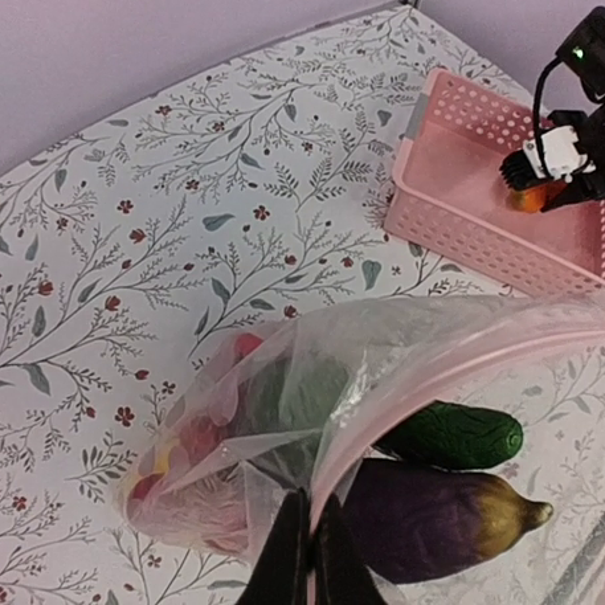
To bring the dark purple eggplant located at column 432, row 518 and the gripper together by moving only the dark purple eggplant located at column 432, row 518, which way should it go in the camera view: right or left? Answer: Left
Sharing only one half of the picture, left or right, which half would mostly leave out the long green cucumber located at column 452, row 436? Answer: Left
